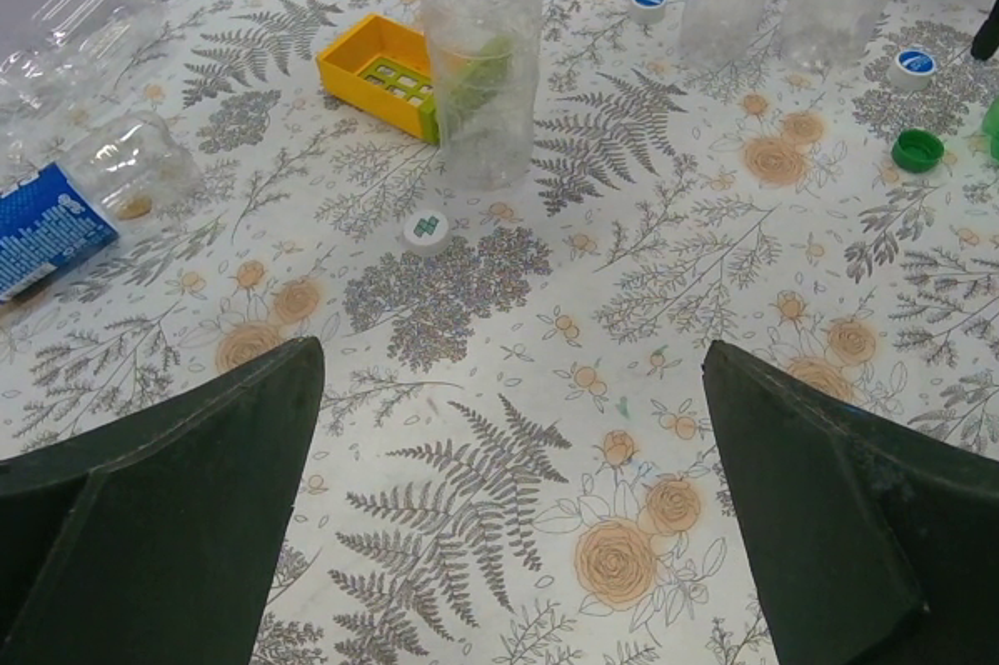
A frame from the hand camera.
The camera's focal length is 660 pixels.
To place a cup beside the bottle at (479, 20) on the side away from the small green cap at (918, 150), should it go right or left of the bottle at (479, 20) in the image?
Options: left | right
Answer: left
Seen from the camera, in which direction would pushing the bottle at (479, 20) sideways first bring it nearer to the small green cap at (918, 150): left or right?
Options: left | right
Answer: right
